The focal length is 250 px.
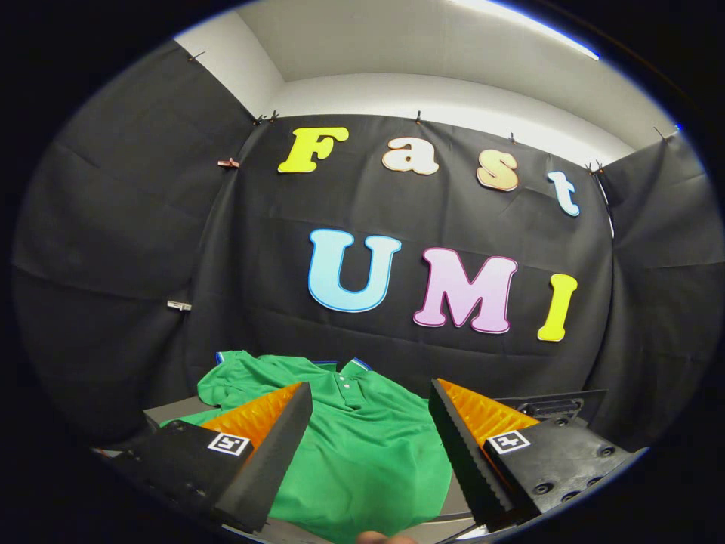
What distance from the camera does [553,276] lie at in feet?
2.63

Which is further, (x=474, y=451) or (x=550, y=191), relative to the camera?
(x=550, y=191)

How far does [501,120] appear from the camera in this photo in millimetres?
986

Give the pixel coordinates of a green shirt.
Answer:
[367, 446]

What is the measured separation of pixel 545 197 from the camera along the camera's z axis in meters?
0.87

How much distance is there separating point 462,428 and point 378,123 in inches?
51.79

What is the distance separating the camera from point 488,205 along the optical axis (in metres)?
0.89

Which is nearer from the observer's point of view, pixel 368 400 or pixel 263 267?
pixel 368 400

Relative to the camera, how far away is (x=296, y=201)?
0.96 metres

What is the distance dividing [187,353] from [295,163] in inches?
41.80

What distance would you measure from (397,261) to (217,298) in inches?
29.39

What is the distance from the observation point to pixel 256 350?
0.87 m

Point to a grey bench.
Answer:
(174, 411)

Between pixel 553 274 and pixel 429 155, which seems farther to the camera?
pixel 429 155

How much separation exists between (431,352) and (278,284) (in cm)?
63.1

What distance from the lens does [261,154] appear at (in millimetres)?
1030

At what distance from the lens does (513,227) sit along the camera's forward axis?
86.0 centimetres

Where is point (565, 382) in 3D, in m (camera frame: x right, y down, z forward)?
(0.886, 0.546, 0.696)

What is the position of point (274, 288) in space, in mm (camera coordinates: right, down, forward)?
(-335, 68, 899)
